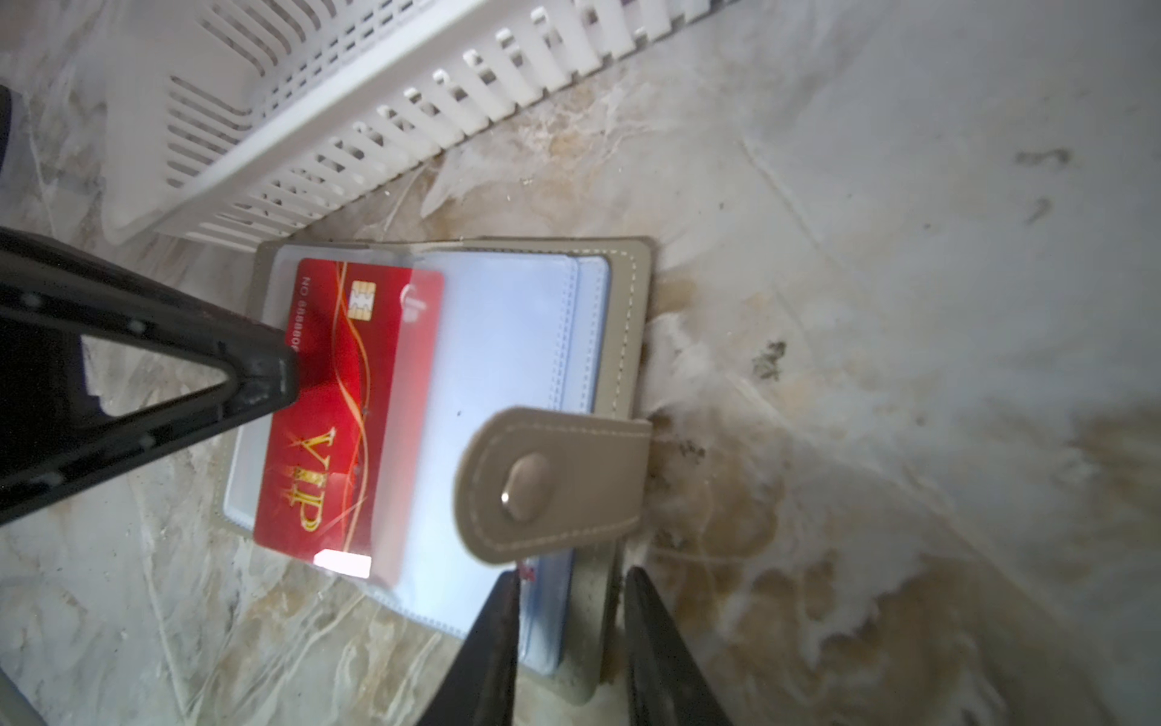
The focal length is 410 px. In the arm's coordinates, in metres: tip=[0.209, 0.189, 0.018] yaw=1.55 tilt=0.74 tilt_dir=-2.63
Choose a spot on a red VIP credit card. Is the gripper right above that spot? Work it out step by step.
Red VIP credit card: at (351, 409)
Going straight down, the gripper lands at: (578, 589)
Offset right in the image: about -0.072 m
Offset up in the image: about 0.041 m
Image right, in the arm's axes = (cos(yaw), sin(yaw)) = (cos(1.55), sin(1.55)) = (0.021, 1.000)
Image up, in the arm's axes = (-sin(yaw), cos(yaw)) = (-1.000, 0.021)
Move = offset right * image right + offset up * image up = -0.072 * (0.021, 1.000) + 0.041 * (-1.000, 0.021) = (-0.043, -0.071) m
New position = tip + move = (0.209, 0.189) + (-0.043, -0.071) = (0.166, 0.118) m
Length of the move = sqrt((-0.043)^2 + (-0.071)^2) = 0.083 m
Lined up (within 0.02 m)? 0.083 >= 0.02, so no
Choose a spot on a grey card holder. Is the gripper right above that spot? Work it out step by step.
Grey card holder: at (622, 327)
Going straight down, the gripper lands at: (578, 589)
Offset right in the image: about 0.011 m
Offset up in the image: about 0.059 m
Image right, in the arm's axes = (cos(yaw), sin(yaw)) = (cos(1.55), sin(1.55)) = (0.021, 1.000)
Image up, in the arm's axes = (-sin(yaw), cos(yaw)) = (-1.000, 0.021)
Move = offset right * image right + offset up * image up = 0.011 * (0.021, 1.000) + 0.059 * (-1.000, 0.021) = (-0.059, 0.012) m
New position = tip + move = (0.209, 0.189) + (-0.059, 0.012) = (0.150, 0.201) m
Length of the move = sqrt((-0.059)^2 + 0.012^2) = 0.060 m
Lined up (within 0.02 m)? 0.060 >= 0.02, so no
